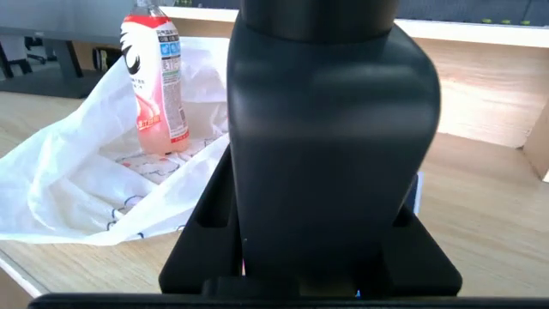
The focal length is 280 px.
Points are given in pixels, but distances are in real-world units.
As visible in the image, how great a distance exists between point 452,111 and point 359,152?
1.751 feet

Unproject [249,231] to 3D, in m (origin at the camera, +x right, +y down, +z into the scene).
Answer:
(-0.006, 0.019, 0.069)

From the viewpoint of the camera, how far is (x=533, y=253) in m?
0.272

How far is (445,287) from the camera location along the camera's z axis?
0.218ft

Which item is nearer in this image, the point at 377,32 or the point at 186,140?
the point at 377,32

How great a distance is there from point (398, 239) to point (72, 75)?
0.850 m

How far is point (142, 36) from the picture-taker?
0.324m

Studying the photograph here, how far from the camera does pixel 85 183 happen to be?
313 mm

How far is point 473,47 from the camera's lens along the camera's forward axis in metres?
0.433

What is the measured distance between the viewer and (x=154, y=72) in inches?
13.50

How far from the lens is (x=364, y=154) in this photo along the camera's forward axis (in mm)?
52

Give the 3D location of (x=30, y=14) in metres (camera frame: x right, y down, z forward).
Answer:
(-0.544, -0.317, 0.634)

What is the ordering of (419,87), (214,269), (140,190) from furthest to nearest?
(140,190), (214,269), (419,87)

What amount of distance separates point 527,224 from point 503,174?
0.363ft

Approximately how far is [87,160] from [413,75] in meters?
0.393

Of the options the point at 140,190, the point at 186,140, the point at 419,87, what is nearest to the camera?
the point at 419,87

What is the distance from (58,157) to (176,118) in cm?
13.9

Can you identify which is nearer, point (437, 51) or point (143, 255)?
point (143, 255)

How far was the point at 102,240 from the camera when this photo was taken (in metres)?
0.236

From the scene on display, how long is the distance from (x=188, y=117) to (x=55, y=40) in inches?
18.08

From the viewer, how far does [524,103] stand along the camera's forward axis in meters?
0.435

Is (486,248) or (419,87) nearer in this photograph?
(419,87)

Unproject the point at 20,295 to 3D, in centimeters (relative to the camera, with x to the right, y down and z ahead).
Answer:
(-20.2, 11.2, 22.7)
